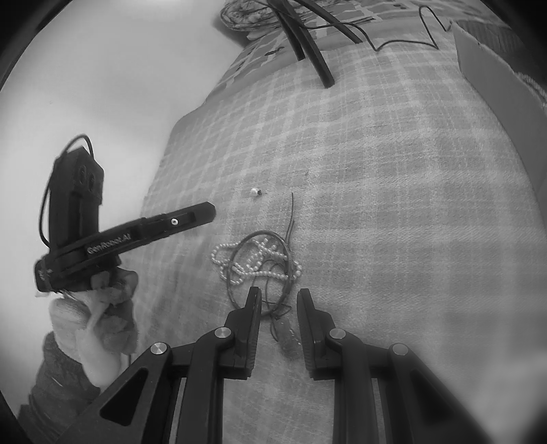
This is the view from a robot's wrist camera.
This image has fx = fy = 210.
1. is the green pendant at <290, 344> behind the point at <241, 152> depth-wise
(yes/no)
no
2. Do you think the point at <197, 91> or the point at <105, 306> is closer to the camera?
point at <105, 306>
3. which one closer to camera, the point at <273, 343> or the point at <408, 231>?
point at <408, 231>
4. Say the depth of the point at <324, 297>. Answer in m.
0.128
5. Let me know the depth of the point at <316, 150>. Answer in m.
0.175
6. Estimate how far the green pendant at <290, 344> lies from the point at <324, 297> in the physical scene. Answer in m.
0.039
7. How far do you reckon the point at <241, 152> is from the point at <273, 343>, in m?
0.220
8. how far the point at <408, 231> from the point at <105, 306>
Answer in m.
0.231
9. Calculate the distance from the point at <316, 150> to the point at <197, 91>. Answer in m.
0.678
